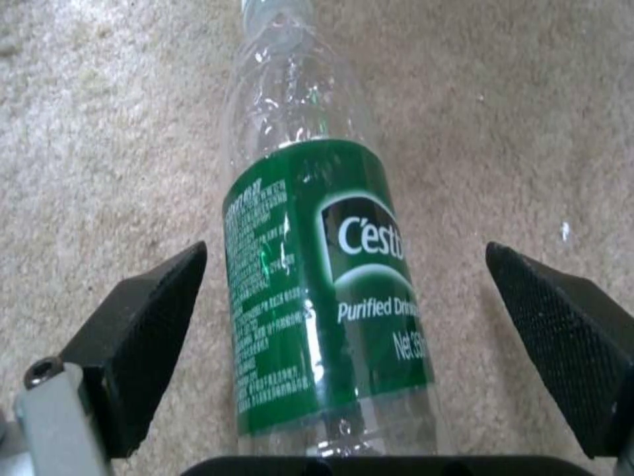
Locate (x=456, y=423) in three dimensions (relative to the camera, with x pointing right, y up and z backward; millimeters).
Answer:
(57, -57, -130)

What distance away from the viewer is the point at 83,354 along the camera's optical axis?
0.238ft

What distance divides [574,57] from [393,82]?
3.78 inches

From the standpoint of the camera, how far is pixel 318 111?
0.105 metres

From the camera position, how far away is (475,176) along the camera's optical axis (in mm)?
155

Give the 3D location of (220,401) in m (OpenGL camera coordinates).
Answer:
(-0.041, -0.053, -0.138)

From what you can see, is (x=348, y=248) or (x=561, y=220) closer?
(x=348, y=248)

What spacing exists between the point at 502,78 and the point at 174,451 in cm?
20.6

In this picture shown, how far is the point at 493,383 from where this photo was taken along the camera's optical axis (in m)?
0.134

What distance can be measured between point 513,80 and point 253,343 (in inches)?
6.49

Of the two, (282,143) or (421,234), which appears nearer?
(282,143)

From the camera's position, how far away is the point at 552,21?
0.173m

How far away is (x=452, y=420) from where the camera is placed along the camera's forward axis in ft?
0.428

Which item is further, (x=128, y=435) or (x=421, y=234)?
(x=421, y=234)

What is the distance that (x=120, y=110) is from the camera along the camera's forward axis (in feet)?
0.562

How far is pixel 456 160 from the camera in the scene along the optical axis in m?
0.157

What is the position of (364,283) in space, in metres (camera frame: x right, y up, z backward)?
(0.013, -0.009, -0.087)

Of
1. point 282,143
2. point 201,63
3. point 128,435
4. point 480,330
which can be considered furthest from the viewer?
point 201,63

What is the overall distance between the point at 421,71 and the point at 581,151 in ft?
0.270

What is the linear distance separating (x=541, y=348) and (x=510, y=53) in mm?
129

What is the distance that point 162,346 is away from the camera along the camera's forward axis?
9.2 cm

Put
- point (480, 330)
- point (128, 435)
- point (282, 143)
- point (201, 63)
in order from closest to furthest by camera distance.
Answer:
point (128, 435)
point (282, 143)
point (480, 330)
point (201, 63)

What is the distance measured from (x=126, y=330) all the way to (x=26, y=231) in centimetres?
12.5
